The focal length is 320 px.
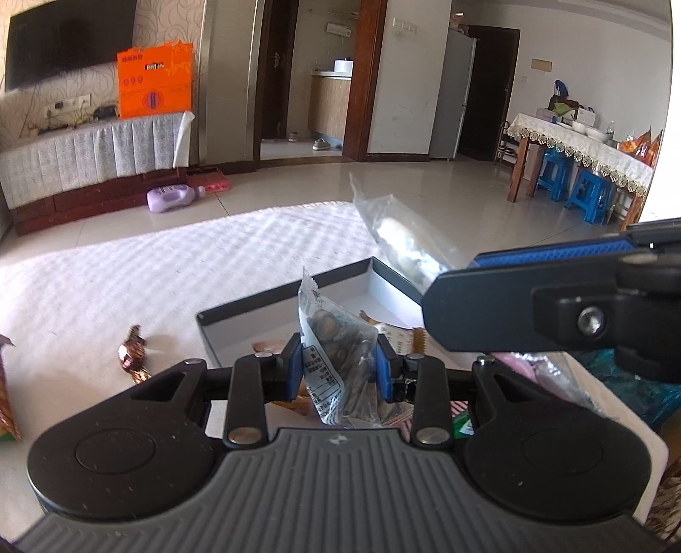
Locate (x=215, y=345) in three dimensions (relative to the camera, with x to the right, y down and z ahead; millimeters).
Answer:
(-94, 59, 220)

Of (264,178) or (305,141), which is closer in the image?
(264,178)

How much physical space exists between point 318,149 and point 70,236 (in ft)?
7.761

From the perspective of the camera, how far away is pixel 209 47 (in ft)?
5.069

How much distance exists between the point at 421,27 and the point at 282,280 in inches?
118.21

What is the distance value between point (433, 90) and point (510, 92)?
1.698m

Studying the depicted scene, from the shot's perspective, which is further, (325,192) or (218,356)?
(325,192)

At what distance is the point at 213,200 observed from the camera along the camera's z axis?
1660 mm

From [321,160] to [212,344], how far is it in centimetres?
260.2

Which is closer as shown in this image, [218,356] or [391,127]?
[218,356]

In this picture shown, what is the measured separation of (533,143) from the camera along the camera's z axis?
2109 millimetres

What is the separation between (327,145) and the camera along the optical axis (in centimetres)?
307.9

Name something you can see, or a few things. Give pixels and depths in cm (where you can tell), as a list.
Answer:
- brown-wrapped candy [134,357]: 19.7 cm
- orange packet [2,396]
- white textured cloth [128,277]: 29.6 cm
- shallow dark-rimmed box [281,289]: 24.7 cm
- clear snack packet [336,340]

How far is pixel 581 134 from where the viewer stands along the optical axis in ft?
5.388

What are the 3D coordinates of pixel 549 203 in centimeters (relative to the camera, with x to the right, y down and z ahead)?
(203.9, -61.1, 258.0)

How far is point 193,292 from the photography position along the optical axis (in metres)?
0.293

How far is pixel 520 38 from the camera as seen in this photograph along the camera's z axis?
2.937 m

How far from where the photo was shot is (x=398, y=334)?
0.741ft
